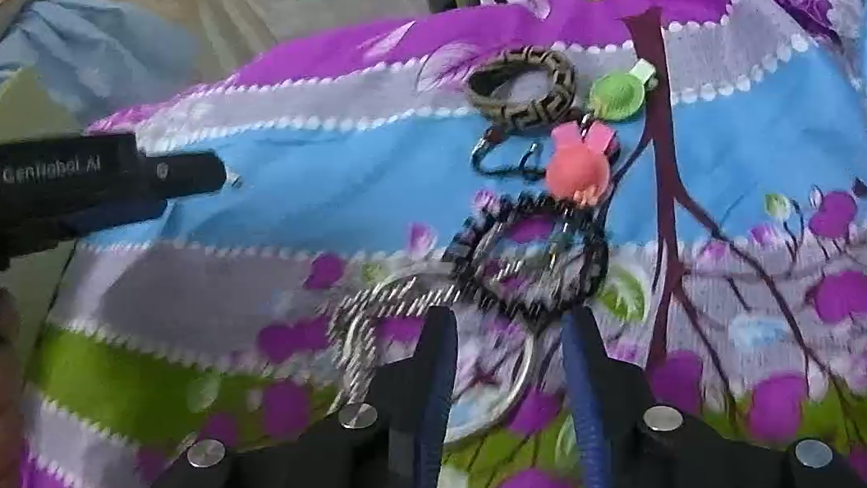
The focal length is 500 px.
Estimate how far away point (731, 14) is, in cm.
20.6
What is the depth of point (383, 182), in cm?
21.8
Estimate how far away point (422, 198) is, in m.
0.21
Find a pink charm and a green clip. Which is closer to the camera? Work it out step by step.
Pink charm: pixel (576, 164), depth ≈ 19.2 cm
Green clip: pixel (618, 94), depth ≈ 21.7 cm
Comparison: 19.2 < 21.7
Closer to the camera: pink charm
